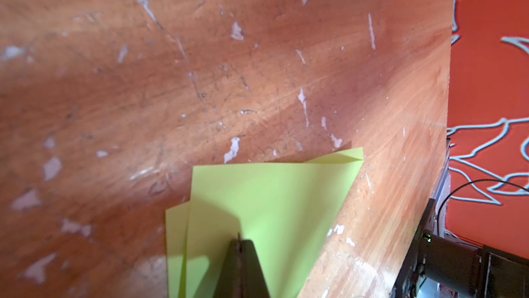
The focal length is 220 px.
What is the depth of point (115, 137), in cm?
6.4
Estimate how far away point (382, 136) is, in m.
0.208
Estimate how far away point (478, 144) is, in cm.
50.3
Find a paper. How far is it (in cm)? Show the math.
Position in the image: (277, 202)
Edge pixels: (261, 163), (271, 297)
Span in the image = sqrt((271 - 261)^2 + (297 - 163)^2) = 134 px
Real span: about 6.9 cm
Distance = focal length * real span / span in the image = 220 * 6.9 / 134 = 11.3 cm
